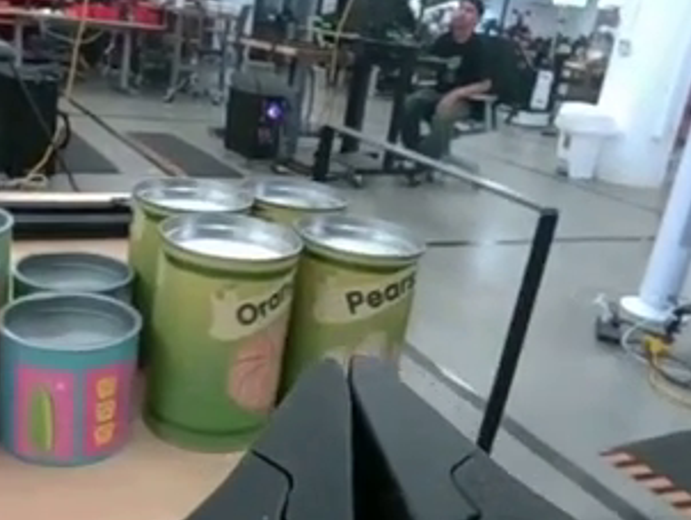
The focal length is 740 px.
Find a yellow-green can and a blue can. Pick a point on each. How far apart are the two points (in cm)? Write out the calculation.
Yellow-green can: at (360, 250), depth ≈ 36.3 cm
Blue can: at (65, 333), depth ≈ 35.1 cm
Difference across the image ≈ 14.7 cm
Depth difference = 36.3 - 35.1 = 1.2 cm
Distance = √(difference across the image² + depth difference²) = √(14.7² + 1.2²) = 14.7 cm
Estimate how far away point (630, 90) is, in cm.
520.5
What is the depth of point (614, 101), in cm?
527.2
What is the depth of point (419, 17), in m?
4.870
